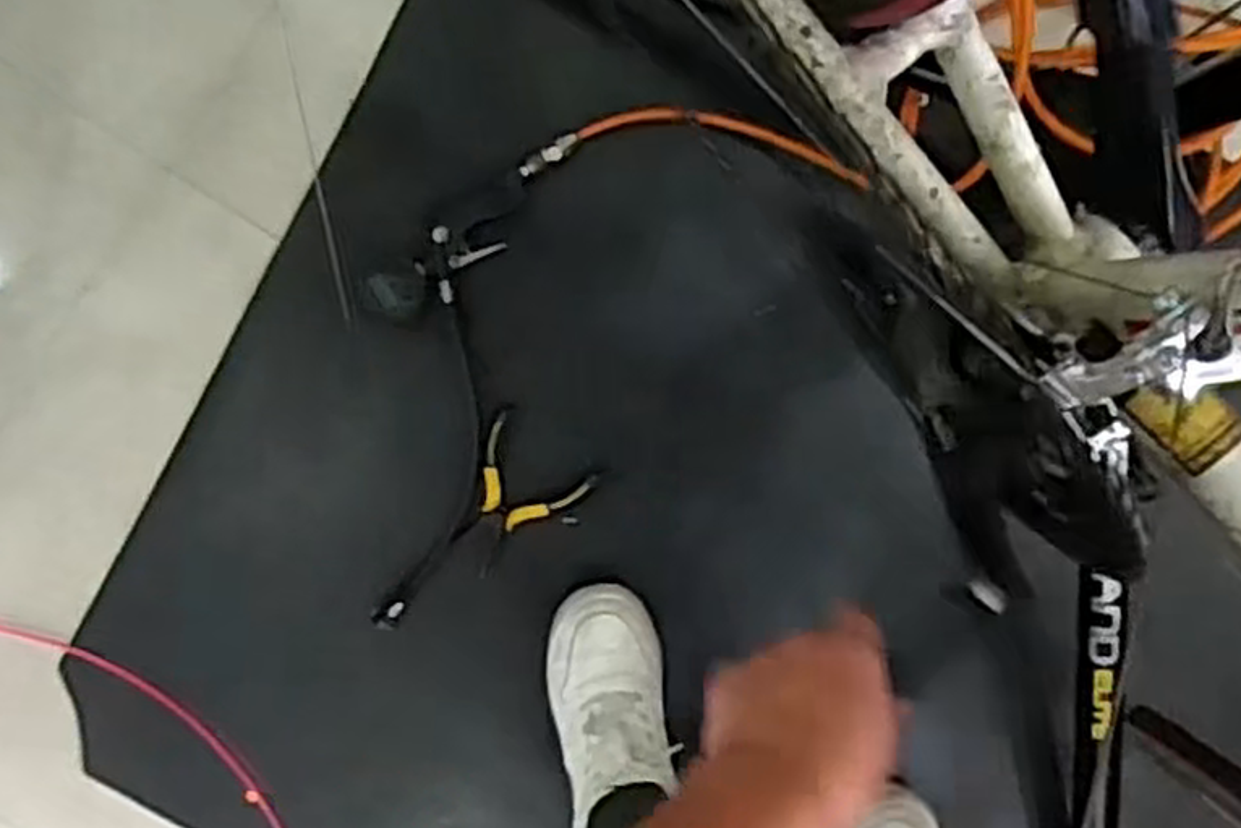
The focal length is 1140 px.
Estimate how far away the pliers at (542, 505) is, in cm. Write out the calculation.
Edges: (491, 423), (594, 492)
Actual span across the line of sight ≈ 11.9 cm
Apparent span = sqrt((594 - 491)^2 + (492 - 423)^2) = 124 px
Depth = focal length * actual span / apparent span = 1140 * 11.9 / 124 = 109.4 cm
